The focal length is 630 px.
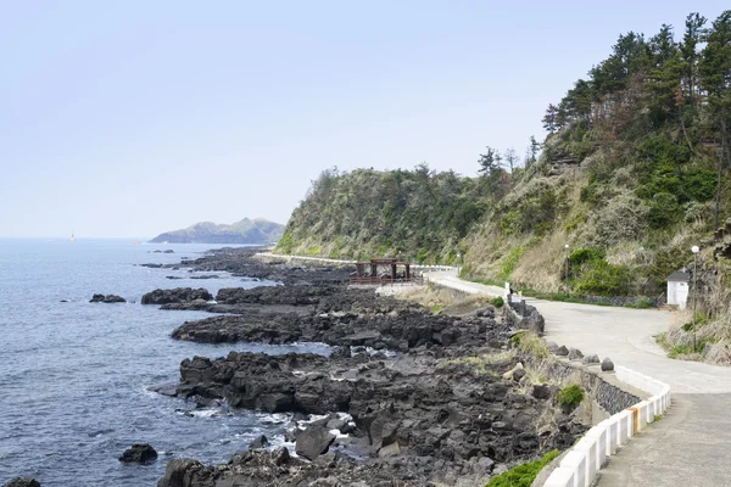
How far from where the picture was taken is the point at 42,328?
55500 mm

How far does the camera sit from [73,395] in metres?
31.3

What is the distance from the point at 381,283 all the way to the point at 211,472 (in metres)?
55.3

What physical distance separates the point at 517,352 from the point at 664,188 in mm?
24666

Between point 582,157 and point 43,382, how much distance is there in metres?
48.6

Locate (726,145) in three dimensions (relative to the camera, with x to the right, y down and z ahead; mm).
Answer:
(26818, -7281, 46844)

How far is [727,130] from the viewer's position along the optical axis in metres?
47.0

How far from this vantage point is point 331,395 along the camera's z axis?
2602 cm

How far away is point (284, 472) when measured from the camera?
17797mm

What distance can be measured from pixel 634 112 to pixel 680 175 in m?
10.9

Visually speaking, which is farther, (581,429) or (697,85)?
(697,85)

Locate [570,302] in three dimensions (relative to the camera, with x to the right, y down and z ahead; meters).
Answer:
(14.20, 4.09, 43.66)

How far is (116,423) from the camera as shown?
26.0 metres

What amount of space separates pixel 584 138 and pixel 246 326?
37.2 metres

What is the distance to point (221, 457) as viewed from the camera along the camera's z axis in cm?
2112

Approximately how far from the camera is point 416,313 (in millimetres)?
48594

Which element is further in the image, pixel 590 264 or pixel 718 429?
pixel 590 264

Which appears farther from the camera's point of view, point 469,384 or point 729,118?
point 729,118

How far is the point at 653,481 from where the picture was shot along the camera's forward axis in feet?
33.0

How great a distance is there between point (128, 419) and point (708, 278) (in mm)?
25474

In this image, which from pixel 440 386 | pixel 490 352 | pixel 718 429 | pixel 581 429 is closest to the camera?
pixel 718 429

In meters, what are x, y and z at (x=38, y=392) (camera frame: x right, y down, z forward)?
(-16.51, 7.53, 31.84)

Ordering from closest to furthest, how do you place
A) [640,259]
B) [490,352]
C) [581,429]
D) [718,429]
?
[718,429]
[581,429]
[490,352]
[640,259]
